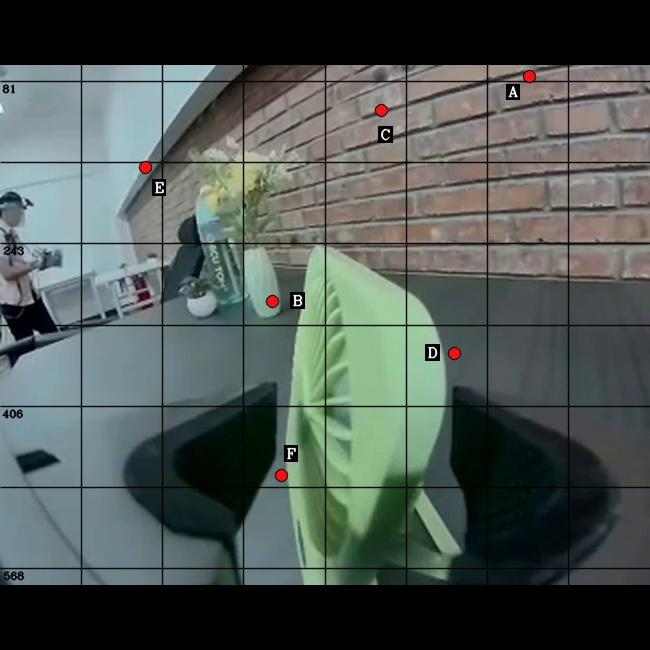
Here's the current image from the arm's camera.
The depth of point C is 449mm.
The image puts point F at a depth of 205mm.
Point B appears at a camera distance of 499mm.
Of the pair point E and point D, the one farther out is point E.
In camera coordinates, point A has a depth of 240mm.
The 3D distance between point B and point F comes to 339mm.
